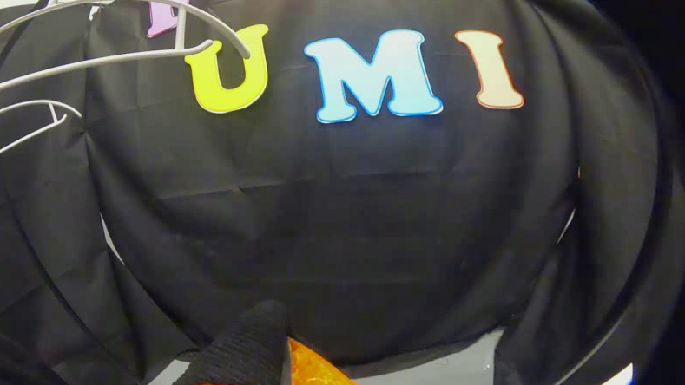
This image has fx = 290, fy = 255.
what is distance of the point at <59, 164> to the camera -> 24.1 in
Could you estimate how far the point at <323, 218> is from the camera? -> 30.0 in
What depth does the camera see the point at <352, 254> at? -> 31.1 in
